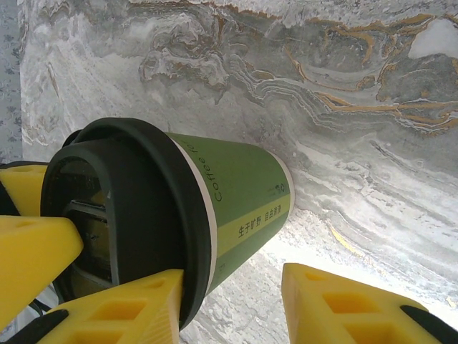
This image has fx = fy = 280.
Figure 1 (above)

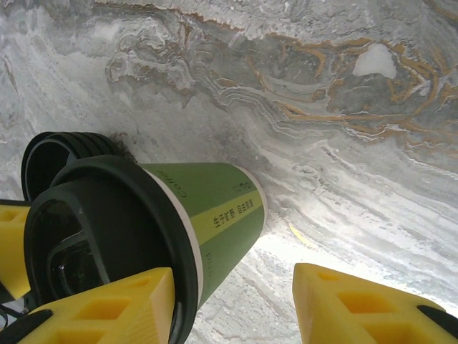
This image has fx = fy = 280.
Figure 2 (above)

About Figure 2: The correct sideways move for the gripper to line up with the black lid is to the left.
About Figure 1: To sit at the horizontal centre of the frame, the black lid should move right.
